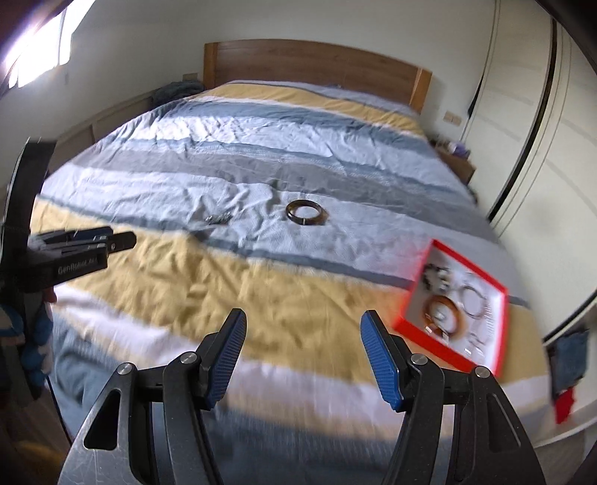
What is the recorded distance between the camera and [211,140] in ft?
2.224

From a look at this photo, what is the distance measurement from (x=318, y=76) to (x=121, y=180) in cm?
159.3

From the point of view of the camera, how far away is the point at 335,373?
0.824 ft

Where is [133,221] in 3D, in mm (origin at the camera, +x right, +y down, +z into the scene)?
(-346, -66, 372)

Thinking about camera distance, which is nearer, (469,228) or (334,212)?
(334,212)

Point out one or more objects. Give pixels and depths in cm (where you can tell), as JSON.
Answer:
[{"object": "dark brown bangle", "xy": [307, 213]}, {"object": "nightstand", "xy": [457, 162], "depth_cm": 137.0}, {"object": "red-rimmed box", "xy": [418, 276]}, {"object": "orange bangle", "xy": [444, 315]}]

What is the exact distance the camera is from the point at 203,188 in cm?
46.7

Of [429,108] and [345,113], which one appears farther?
[429,108]

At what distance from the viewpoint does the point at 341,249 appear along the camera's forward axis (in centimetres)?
39.5

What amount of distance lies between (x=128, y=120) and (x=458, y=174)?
2656 mm

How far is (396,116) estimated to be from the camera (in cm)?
120.8

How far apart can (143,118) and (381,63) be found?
1.655m

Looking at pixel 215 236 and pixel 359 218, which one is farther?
pixel 359 218

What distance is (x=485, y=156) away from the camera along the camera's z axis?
121.7cm

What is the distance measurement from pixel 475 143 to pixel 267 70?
1.783 m

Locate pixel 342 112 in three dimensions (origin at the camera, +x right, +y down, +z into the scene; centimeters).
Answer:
(23.3, -84.7, 117.5)

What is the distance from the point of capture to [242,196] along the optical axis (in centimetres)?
46.5

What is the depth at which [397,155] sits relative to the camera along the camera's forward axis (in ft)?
2.653
